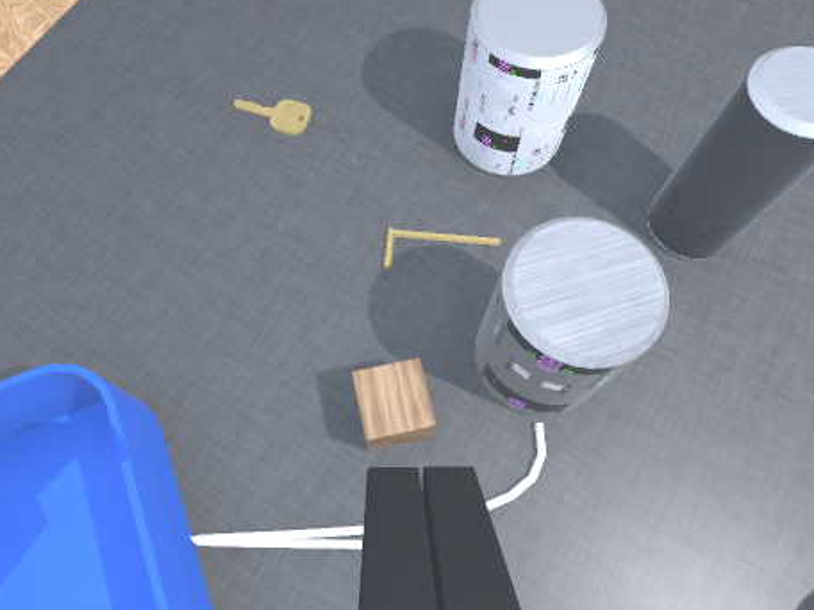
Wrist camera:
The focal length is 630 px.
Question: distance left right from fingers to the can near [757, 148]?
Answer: Right 17.8 centimeters

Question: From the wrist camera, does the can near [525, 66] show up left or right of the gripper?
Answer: Right

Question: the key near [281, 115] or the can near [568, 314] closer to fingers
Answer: The can

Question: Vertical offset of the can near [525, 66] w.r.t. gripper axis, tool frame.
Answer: Up 6.0 centimeters

